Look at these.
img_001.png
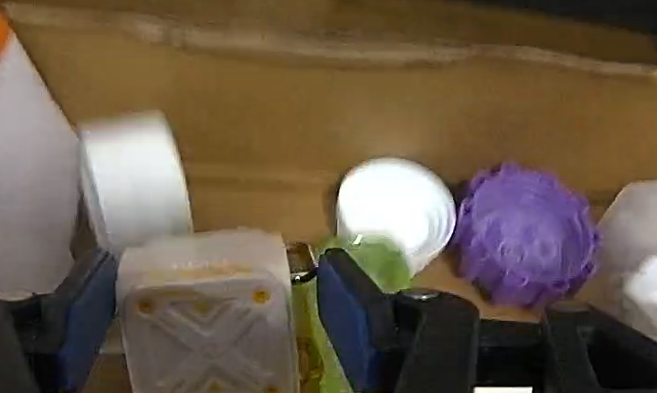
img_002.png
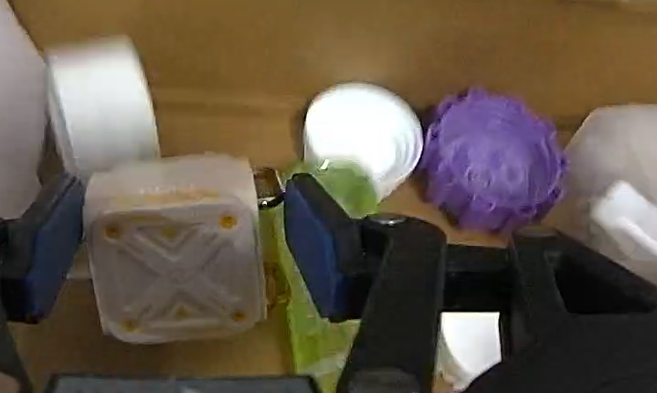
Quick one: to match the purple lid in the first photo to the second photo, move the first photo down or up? Up
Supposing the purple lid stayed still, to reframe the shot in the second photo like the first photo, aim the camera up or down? Up
